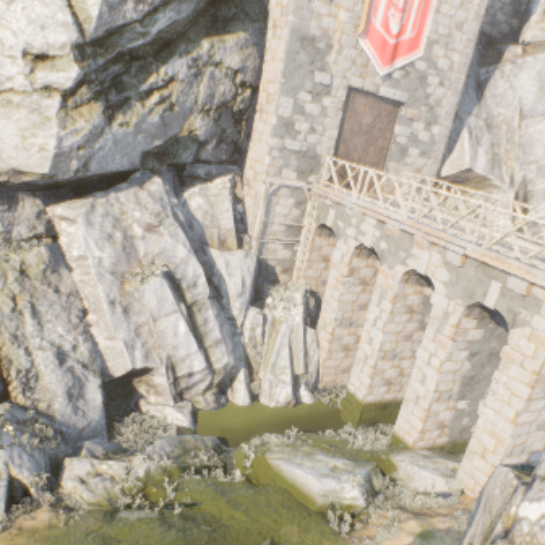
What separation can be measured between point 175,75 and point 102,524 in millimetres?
14906

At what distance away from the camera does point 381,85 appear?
22711 millimetres

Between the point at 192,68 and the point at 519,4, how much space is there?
740 inches

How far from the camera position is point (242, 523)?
1258cm

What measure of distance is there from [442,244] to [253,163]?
973 centimetres

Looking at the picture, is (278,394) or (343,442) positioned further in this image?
(278,394)

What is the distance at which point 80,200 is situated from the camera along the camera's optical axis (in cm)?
1878

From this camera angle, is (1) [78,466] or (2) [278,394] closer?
(1) [78,466]

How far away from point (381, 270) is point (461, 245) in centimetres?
385

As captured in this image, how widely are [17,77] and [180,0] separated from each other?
6.06m

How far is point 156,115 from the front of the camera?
1940 centimetres

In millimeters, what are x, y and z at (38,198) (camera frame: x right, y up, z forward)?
(-7914, 2352, 18682)

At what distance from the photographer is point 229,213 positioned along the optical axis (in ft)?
71.8

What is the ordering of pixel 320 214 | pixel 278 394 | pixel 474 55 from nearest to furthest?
pixel 278 394 → pixel 320 214 → pixel 474 55

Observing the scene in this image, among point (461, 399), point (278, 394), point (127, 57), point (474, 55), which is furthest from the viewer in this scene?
point (474, 55)

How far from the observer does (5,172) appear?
1763 cm

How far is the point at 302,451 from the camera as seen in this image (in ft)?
50.3

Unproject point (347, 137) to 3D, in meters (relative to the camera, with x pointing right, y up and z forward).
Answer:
(3.29, 5.62, 23.01)

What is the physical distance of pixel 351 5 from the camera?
21.1 meters

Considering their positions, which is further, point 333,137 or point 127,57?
point 333,137

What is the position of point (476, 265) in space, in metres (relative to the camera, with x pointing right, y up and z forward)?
(5.93, 0.15, 14.88)

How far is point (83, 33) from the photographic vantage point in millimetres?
16837

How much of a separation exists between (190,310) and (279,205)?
6.12m
